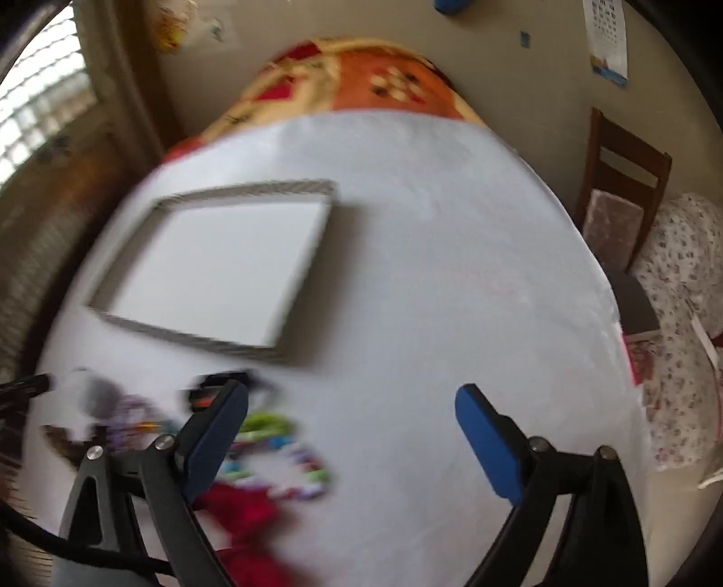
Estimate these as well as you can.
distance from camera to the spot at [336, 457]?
The depth is 7.1 inches.

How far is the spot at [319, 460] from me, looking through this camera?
7.1 inches.

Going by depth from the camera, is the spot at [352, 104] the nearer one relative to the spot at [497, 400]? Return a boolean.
False

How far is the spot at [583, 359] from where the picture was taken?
The spot at [583, 359] sits about 7.6 inches away.

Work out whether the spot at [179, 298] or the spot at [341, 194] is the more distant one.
The spot at [341, 194] is further away.

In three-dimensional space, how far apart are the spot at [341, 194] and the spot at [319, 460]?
Just about 12.4 inches.

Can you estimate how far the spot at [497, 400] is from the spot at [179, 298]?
About 13.3 inches, straight-line.

